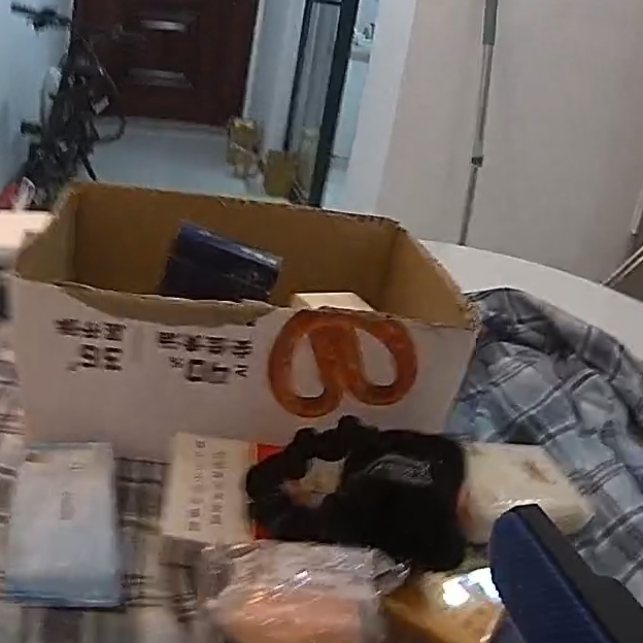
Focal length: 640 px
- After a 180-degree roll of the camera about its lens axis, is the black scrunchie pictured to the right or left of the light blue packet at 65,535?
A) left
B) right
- A
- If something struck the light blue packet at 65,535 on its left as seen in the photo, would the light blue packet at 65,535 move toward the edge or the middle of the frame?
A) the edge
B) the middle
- B
